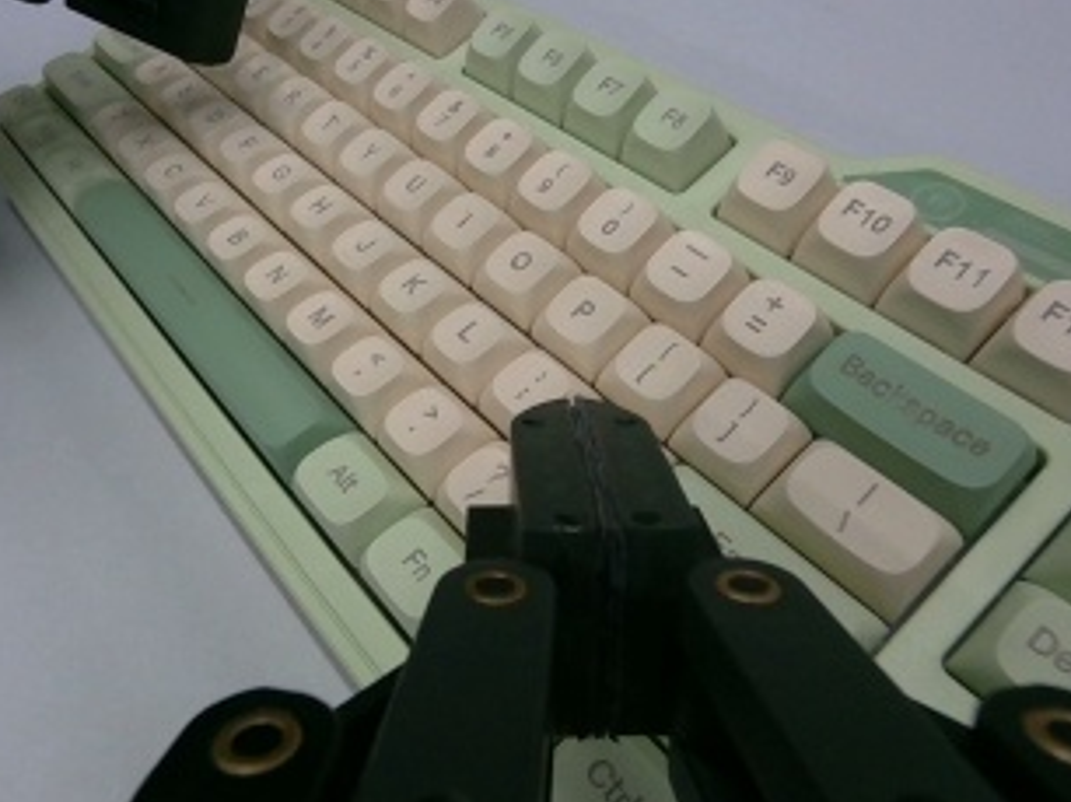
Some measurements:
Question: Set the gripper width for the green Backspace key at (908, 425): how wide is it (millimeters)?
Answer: 18 millimeters

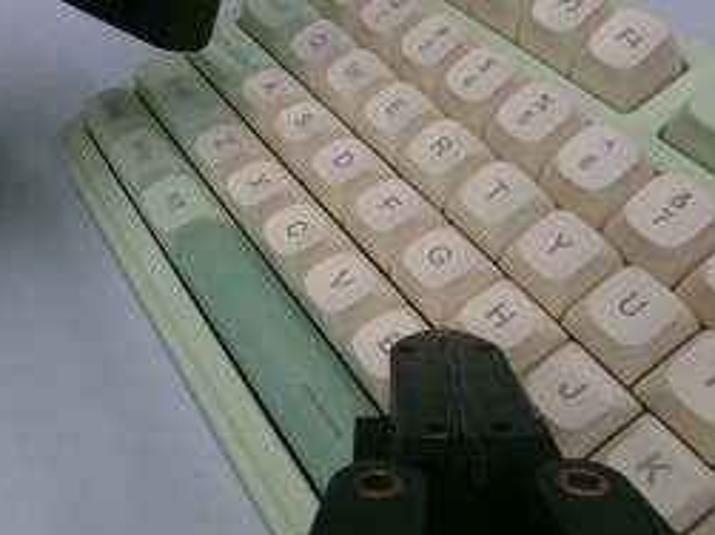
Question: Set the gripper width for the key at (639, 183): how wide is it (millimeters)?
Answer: 19 millimeters

